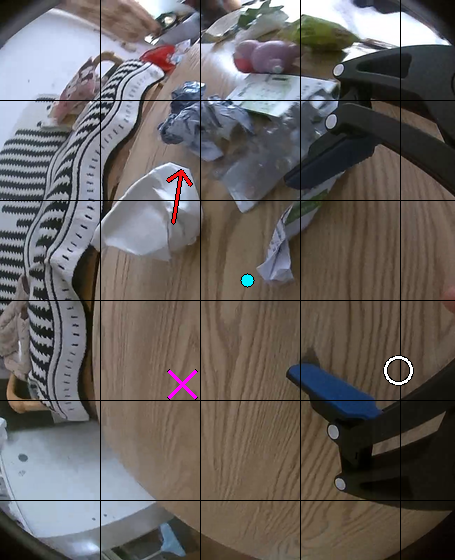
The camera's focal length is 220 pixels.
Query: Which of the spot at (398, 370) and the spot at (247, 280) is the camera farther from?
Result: spot at (247, 280)
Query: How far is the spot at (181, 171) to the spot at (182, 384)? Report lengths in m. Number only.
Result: 0.167
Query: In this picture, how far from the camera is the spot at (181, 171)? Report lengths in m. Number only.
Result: 0.141
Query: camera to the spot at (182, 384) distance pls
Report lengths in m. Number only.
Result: 0.161
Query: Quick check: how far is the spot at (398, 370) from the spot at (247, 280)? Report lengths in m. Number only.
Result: 0.112
